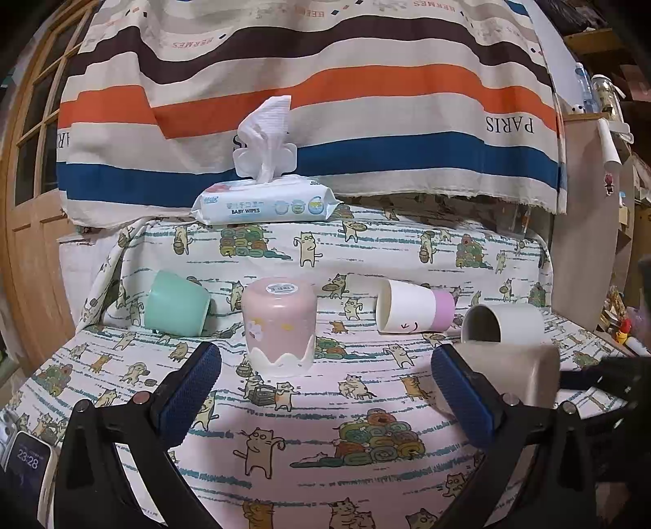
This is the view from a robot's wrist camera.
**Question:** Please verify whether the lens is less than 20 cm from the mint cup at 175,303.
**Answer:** no

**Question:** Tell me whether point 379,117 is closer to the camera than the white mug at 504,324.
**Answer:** no

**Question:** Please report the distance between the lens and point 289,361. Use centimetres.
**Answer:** ~25.4 cm

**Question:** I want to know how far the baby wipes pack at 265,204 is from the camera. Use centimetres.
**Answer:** ~33.9 cm

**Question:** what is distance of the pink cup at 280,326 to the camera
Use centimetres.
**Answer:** ~24.0 cm

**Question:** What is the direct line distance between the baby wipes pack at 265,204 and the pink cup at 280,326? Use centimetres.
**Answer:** ~18.4 cm

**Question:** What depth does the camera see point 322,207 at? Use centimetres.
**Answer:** ~36.1 cm

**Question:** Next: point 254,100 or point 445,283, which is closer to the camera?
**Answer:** point 254,100

